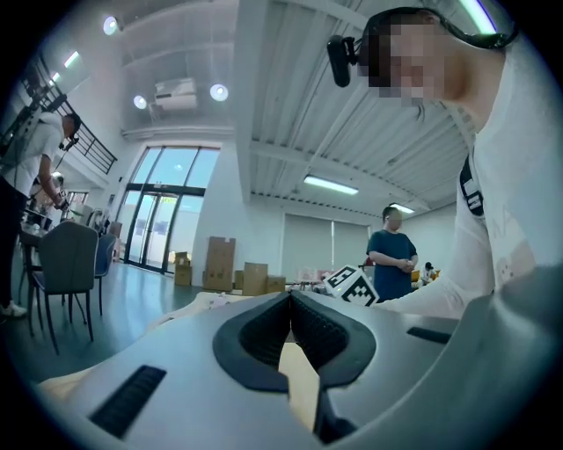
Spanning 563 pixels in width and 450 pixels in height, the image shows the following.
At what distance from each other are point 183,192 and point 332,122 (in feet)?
14.064

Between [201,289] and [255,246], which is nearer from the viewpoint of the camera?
[201,289]

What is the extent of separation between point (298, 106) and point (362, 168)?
178.6 cm

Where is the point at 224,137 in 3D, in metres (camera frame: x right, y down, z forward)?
(-2.117, -3.111, 3.977)

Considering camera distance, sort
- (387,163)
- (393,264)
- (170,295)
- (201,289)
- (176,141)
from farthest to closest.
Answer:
(176,141), (201,289), (387,163), (170,295), (393,264)

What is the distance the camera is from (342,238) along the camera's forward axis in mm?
4466

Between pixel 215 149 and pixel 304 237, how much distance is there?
446.3 centimetres

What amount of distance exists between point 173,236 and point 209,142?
3398mm

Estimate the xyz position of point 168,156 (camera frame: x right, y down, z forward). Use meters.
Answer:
(-4.225, -2.493, 3.607)

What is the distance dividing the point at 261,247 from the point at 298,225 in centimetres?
135.9

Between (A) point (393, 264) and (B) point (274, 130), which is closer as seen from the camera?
(A) point (393, 264)

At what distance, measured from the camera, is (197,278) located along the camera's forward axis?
284.5 centimetres

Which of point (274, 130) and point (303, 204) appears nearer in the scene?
point (274, 130)

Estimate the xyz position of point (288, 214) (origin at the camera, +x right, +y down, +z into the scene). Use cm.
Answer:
(11.0, -34.7, 411.4)

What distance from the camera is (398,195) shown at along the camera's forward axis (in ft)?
9.049

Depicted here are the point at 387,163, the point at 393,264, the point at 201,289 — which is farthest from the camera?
the point at 201,289

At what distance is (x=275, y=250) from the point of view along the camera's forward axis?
3.722 meters

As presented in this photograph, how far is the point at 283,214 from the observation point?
398.2 centimetres

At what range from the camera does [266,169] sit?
2759mm

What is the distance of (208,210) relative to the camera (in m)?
3.323

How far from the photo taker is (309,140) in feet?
6.412

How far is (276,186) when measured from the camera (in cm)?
344.0

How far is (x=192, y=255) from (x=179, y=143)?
4186 millimetres
